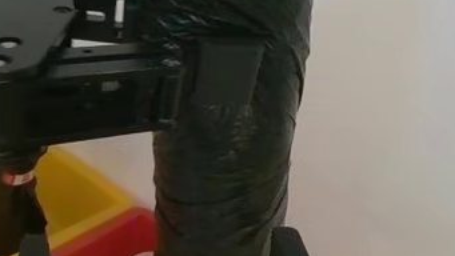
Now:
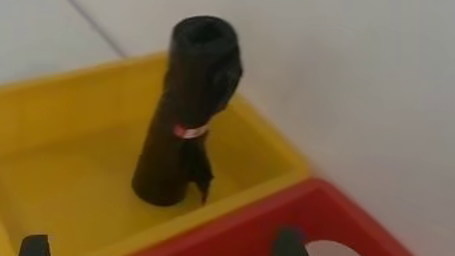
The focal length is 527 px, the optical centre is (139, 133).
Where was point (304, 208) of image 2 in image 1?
[130, 234]
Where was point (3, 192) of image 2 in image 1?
out of view
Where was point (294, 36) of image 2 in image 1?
hidden
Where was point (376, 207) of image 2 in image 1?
hidden
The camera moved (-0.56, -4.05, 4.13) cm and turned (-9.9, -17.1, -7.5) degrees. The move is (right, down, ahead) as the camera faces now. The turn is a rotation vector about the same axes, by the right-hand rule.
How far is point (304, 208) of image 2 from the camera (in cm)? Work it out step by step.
Same point in image 1: (130, 234)
Lens distortion: small
Corrected for the turn = (130, 234) rotated by (9.9, 17.1, 7.5) degrees = (282, 152)
Parallax in y = 152 − 208 = -56 px
Pixels from centre = 152 − 133 = 19 px
Depth = (focal length × move down − pixels from centre × move ahead) / parallax = (527 × (-4.05) − 19 × 4.13) / (-56) = (-2134.35 − 78.47) / (-56) = -2212.82 / (-56) = 39.5 cm
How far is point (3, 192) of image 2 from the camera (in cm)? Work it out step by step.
Same point in image 1: out of view, so can't triangulate
Depth ≈ 41.9 cm
